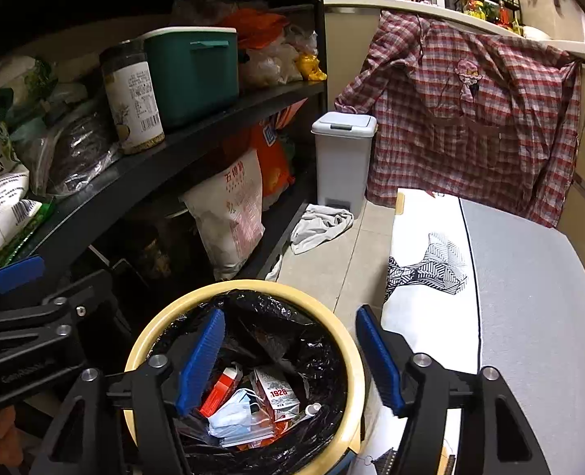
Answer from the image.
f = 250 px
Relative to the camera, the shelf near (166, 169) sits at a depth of 271 mm.
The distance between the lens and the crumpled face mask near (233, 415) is 334 mm.
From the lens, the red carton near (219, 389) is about 369 mm away.
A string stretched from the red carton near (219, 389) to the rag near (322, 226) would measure 600 mm.
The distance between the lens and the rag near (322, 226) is 838 mm.
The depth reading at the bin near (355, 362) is 234 mm.
